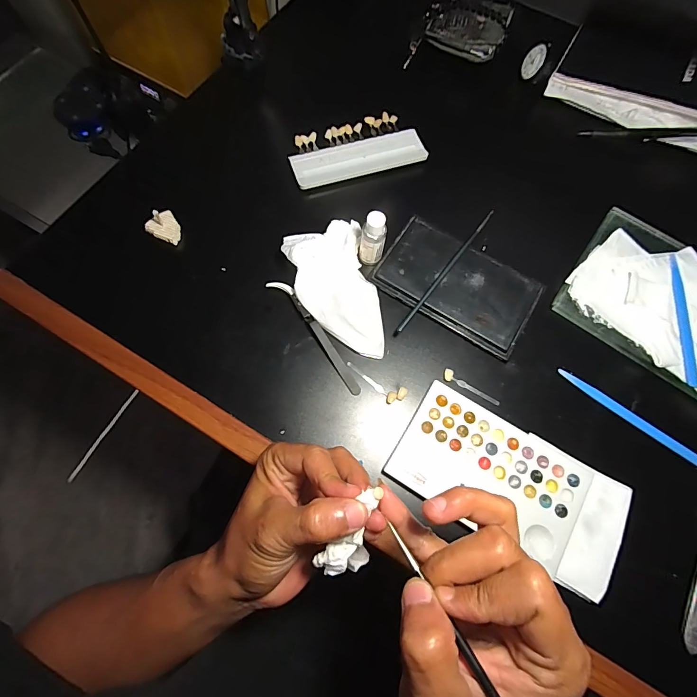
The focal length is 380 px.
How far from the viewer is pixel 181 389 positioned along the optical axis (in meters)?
0.34

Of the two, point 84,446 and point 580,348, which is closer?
point 580,348

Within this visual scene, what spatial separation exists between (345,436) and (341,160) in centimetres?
30.0

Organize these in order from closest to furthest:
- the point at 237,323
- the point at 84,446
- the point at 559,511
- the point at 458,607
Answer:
the point at 458,607, the point at 559,511, the point at 237,323, the point at 84,446

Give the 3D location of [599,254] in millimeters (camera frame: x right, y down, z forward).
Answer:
(254, -95, 383)

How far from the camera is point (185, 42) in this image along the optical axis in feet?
1.81

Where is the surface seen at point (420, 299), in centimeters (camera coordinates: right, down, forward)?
(6.8, -4.7, 36.0)

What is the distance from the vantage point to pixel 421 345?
1.191 ft

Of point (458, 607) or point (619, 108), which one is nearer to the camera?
point (458, 607)

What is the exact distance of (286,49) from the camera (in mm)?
467

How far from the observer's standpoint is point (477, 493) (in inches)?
7.80

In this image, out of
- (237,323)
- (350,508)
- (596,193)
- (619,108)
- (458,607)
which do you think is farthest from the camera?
(596,193)

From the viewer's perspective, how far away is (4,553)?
97.2 centimetres

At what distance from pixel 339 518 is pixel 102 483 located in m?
1.15

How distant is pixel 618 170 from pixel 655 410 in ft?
1.02

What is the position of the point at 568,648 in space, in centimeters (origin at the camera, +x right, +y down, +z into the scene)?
(9.2, 12.5, 15.8)

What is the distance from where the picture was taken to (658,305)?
35.9 cm

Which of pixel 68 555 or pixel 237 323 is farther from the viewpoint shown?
pixel 68 555

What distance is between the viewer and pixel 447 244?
381 millimetres

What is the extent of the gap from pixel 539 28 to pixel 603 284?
0.36 meters

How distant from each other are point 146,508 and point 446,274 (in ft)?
3.50

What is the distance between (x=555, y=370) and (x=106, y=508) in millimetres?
1181

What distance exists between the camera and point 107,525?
3.368ft
